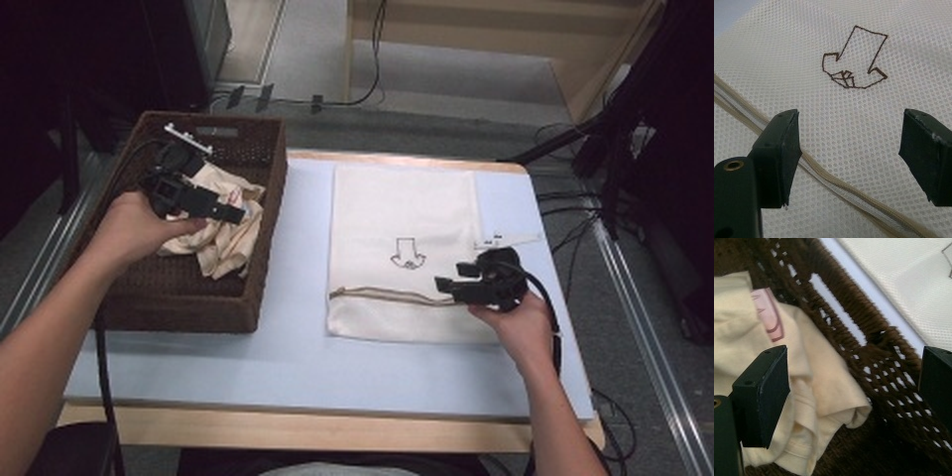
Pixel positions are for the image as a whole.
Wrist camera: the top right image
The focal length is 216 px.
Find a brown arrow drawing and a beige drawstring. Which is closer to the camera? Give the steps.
Brown arrow drawing: pixel (854, 59), depth ≈ 19.5 cm
Beige drawstring: pixel (729, 105), depth ≈ 16.5 cm
Depths: 16.5 < 19.5
Closer to the camera: beige drawstring
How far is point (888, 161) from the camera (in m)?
0.151
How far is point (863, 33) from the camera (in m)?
0.204
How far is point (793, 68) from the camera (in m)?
0.198
